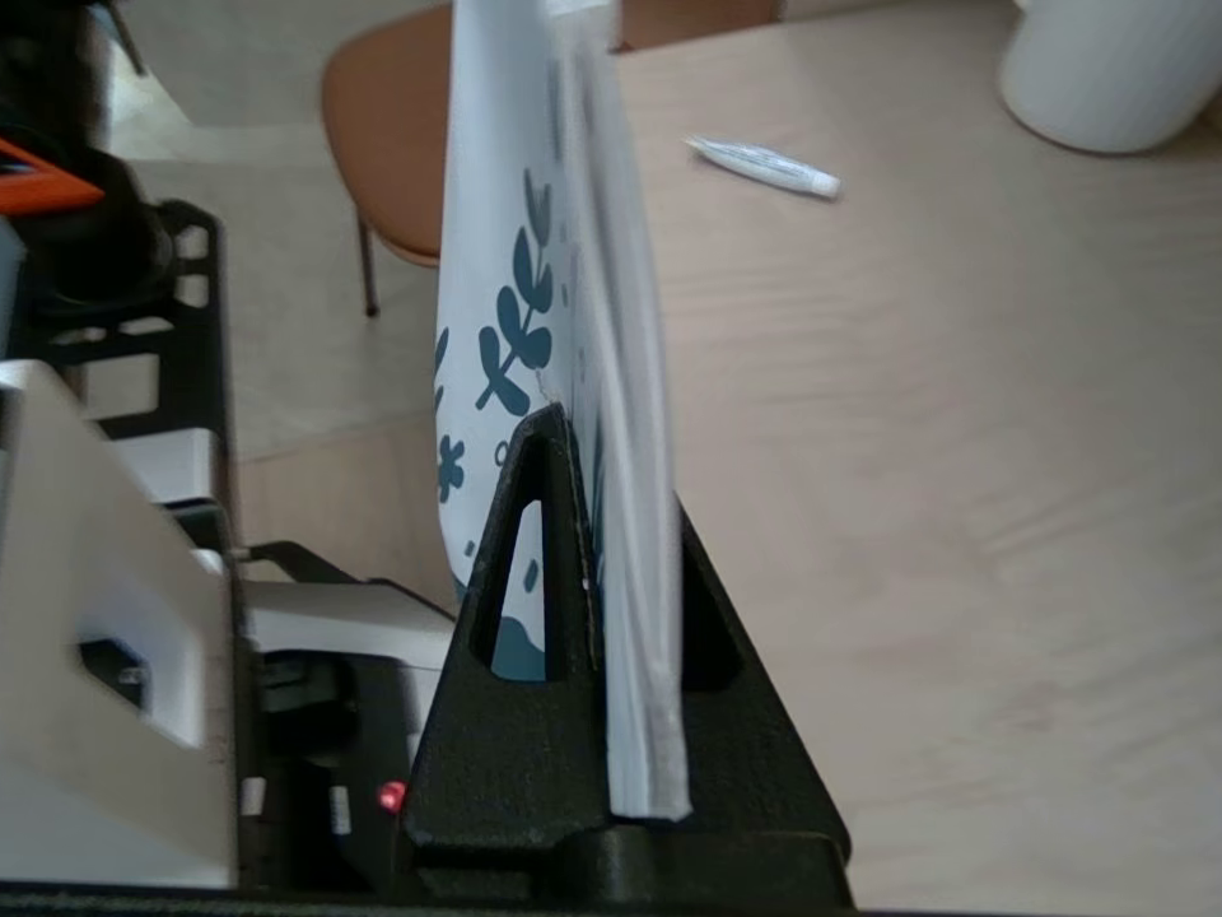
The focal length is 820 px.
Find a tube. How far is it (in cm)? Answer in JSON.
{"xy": [765, 167], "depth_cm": 40.5}
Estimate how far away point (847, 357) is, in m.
0.35
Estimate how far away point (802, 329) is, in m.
0.36
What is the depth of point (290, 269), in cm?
163.6
